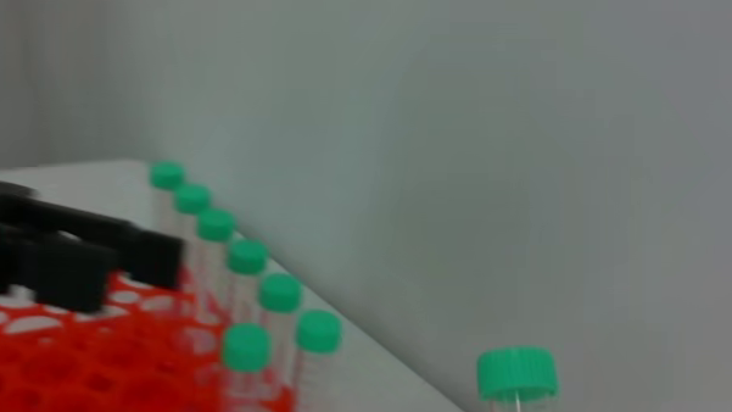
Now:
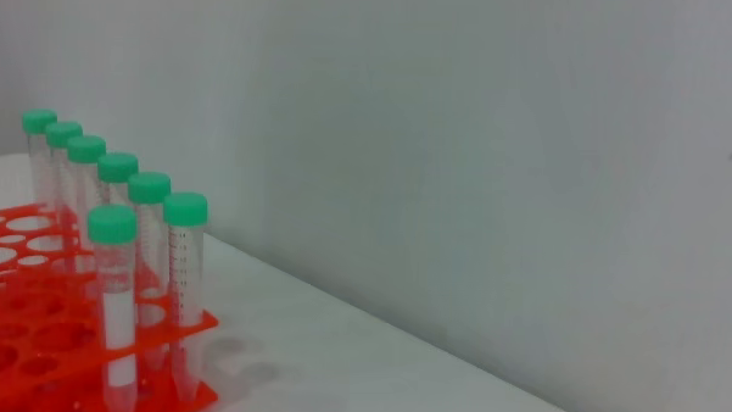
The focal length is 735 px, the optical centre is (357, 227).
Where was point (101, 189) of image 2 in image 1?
[226, 273]
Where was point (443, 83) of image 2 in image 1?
[600, 210]
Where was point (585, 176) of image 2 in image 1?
out of view
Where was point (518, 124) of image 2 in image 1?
[682, 274]
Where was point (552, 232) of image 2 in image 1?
[701, 395]
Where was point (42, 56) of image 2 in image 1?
[162, 75]
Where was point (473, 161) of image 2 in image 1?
[620, 298]
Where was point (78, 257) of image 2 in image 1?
[189, 330]
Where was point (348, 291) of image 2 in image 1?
[450, 386]
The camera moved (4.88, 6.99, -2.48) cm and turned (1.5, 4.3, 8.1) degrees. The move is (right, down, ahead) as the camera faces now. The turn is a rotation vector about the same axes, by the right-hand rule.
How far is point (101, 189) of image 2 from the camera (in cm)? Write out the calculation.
In image 1: (226, 273)
Lens distortion: small
Corrected for the turn = (226, 273) rotated by (-1.5, -4.3, -8.1) degrees = (177, 315)
Parallax in y = 315 − 189 = 126 px
Pixels from centre = 315 − 227 = 88 px
Depth = (focal length × move down − pixels from centre × move ahead) / parallax = (735 × 6.99 − 88 × (-2.48)) / 126 = (5137.65 − (-218.24)) / 126 = 5355.89 / 126 = 42.5 cm
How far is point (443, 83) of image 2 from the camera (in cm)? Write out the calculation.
In image 1: (600, 210)
Lens distortion: small
Corrected for the turn = (600, 210) rotated by (-1.5, -4.3, -8.1) degrees = (537, 200)
Parallax in y = 200 − 83 = 117 px
Pixels from centre = 200 − 227 = -27 px
Depth = (focal length × move down − pixels from centre × move ahead) / parallax = (735 × 6.99 − (-27) × (-2.48)) / 117 = (5137.65 − 66.96) / 117 = 5070.69 / 117 = 43.3 cm
